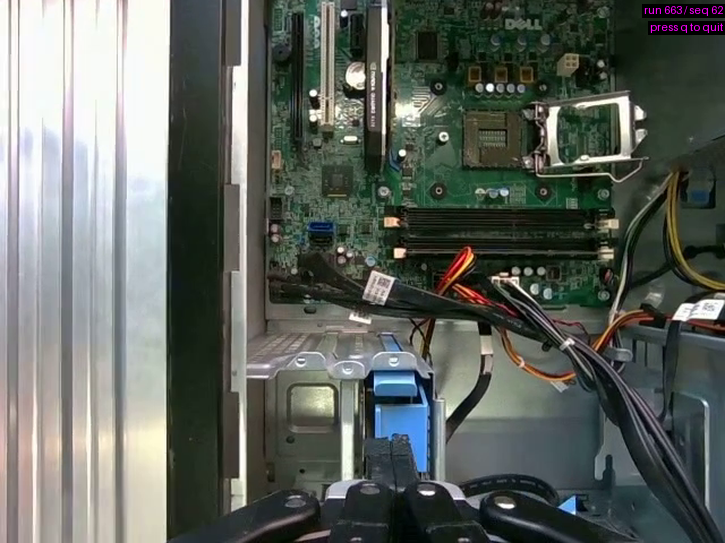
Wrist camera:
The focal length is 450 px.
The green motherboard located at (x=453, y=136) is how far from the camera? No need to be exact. ~32 cm
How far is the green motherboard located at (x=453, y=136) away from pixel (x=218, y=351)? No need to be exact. ~23 cm
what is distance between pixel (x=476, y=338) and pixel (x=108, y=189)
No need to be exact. ~29 cm
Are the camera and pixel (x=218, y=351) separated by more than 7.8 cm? Yep
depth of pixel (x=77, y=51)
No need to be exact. ~33 cm
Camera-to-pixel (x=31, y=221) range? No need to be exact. ~33 cm
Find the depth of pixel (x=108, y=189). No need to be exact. ~33 cm
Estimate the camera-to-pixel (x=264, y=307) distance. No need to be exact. ~32 cm
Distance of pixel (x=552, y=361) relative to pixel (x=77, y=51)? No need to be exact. ~42 cm
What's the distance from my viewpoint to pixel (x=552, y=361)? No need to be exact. ~33 cm
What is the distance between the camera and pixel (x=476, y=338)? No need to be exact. ~33 cm
